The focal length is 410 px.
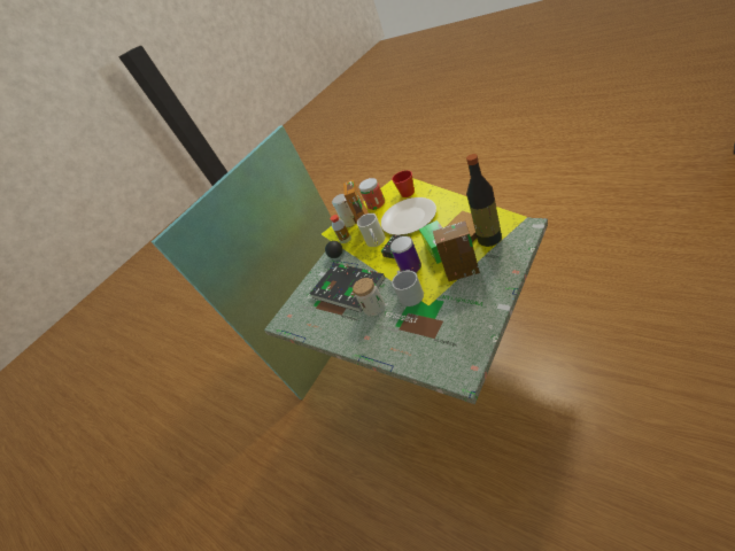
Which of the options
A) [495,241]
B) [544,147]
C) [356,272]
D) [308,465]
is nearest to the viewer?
[495,241]

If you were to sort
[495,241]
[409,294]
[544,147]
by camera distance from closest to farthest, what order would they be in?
[409,294], [495,241], [544,147]

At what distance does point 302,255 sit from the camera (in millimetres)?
1766

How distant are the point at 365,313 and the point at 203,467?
118.7 cm

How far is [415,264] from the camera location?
1293mm

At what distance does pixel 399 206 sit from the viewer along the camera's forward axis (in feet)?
5.25

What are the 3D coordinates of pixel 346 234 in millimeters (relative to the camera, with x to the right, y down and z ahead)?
(-81, -156, 1557)

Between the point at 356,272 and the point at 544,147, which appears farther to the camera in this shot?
the point at 544,147

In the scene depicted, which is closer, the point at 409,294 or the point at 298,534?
the point at 409,294

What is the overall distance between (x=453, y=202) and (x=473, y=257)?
1.310ft

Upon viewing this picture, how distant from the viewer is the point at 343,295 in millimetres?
1335

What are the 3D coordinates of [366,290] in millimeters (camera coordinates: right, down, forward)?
(-2, 45, 1182)

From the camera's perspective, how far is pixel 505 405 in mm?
1533

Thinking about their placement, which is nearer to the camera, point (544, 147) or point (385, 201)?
point (385, 201)

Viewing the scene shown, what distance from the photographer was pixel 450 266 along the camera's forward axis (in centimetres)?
119.6

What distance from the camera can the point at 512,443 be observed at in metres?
1.43

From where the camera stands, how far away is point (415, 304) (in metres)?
1.22

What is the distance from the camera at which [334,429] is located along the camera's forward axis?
1724mm

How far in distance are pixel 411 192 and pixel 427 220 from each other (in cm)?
22.0

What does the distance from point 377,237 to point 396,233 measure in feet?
0.24

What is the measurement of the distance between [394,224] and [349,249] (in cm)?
19.4

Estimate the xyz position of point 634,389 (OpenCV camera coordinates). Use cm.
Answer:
(92.3, 39.5, 141.0)

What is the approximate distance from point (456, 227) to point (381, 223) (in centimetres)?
45.1
